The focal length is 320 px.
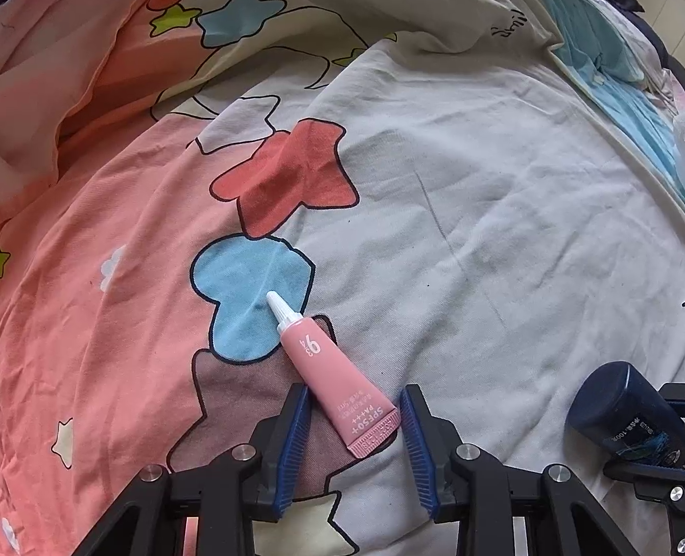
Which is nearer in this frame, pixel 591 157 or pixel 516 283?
pixel 516 283

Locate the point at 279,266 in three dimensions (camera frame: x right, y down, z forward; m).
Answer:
(-0.028, -0.005, 0.140)

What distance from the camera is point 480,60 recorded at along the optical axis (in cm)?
21.8

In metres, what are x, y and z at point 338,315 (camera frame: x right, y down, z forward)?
(-0.002, 0.016, 0.132)

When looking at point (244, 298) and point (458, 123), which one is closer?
point (244, 298)

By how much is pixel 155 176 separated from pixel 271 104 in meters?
0.087

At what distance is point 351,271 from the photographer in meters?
0.139

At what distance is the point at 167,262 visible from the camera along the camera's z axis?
139 millimetres

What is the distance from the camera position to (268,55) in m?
0.208

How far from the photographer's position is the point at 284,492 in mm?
67

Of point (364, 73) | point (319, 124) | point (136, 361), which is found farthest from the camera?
point (364, 73)

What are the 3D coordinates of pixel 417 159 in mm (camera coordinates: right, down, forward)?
(40, -66, 161)

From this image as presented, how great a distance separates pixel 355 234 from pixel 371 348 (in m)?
0.053

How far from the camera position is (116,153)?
0.565 feet

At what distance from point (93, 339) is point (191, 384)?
0.057m

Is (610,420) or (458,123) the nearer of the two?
(610,420)

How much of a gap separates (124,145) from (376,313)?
0.214 m

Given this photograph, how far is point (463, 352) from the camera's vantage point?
0.411 feet

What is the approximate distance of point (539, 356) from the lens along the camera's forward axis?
0.124 metres

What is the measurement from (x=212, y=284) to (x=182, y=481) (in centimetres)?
9.1

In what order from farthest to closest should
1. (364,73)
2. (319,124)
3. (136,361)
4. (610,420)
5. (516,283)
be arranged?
(364,73) > (319,124) > (516,283) > (136,361) > (610,420)

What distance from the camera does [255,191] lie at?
0.489 feet

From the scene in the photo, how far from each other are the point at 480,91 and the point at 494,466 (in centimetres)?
24.9
